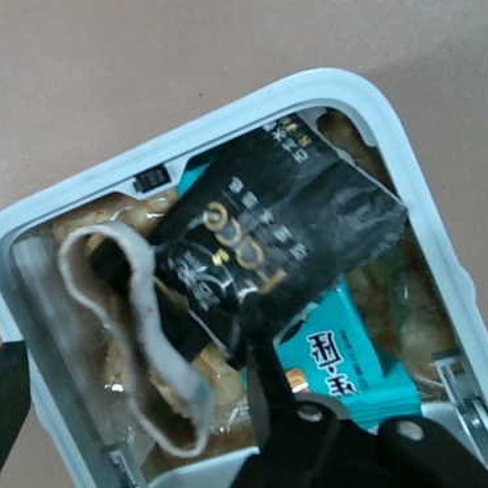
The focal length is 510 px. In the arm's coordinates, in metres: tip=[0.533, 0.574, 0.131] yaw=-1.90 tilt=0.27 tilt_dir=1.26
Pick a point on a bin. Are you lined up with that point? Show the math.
Bin: pixel (141, 409)
Spot straight below the gripper: (140, 354)
Offset right in the image: about 0.000 m
Offset up in the image: about -0.020 m
Image right, in the arm's axes = (cos(yaw), sin(yaw)) = (cos(-1.90), sin(-1.90)) = (-0.323, -0.946)
Image up, in the arm's axes = (-sin(yaw), cos(yaw)) = (0.946, -0.323)
Move = offset right * image right + offset up * image up = 0.000 * (-0.323, -0.946) + (-0.020) * (0.946, -0.323) = (-0.019, 0.006) m
Goal = tip + move = (0.533, 0.574) + (-0.019, 0.006) = (0.514, 0.580) m
Length of the move = sqrt((-0.019)^2 + 0.006^2) = 0.01992 m
Lined up (within 0.02 m)? 0.01992 < 0.02, so yes
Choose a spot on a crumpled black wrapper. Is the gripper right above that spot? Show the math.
Crumpled black wrapper: pixel (272, 236)
Spot straight below the gripper: (140, 354)
Offset right in the image: about 0.042 m
Offset up in the image: about 0.042 m
Image right, in the arm's axes = (cos(yaw), sin(yaw)) = (cos(-1.90), sin(-1.90)) = (-0.323, -0.946)
Image up, in the arm's axes = (-sin(yaw), cos(yaw)) = (0.946, -0.323)
Move = offset right * image right + offset up * image up = 0.042 * (-0.323, -0.946) + 0.042 * (0.946, -0.323) = (0.026, -0.053) m
Goal = tip + move = (0.533, 0.574) + (0.026, -0.053) = (0.559, 0.521) m
Length of the move = sqrt(0.026^2 + (-0.053)^2) = 0.059 m
Lined up (within 0.02 m)? 0.059 >= 0.02, so no
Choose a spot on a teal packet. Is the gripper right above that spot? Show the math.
Teal packet: pixel (346, 356)
Spot straight below the gripper: (140, 354)
Offset right in the image: about 0.065 m
Offset up in the image: about -0.001 m
Image right, in the arm's axes = (cos(yaw), sin(yaw)) = (cos(-1.90), sin(-1.90)) = (-0.323, -0.946)
Image up, in the arm's axes = (-sin(yaw), cos(yaw)) = (0.946, -0.323)
Move = offset right * image right + offset up * image up = 0.065 * (-0.323, -0.946) + (-0.001) * (0.946, -0.323) = (-0.022, -0.061) m
Goal = tip + move = (0.533, 0.574) + (-0.022, -0.061) = (0.511, 0.513) m
Length of the move = sqrt((-0.022)^2 + (-0.061)^2) = 0.065 m
Lined up (within 0.02 m)? 0.065 >= 0.02, so no
